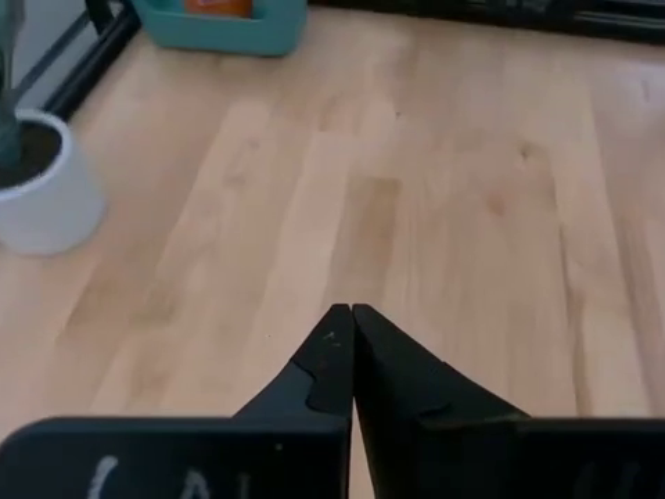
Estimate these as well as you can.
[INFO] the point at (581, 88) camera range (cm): 50.5
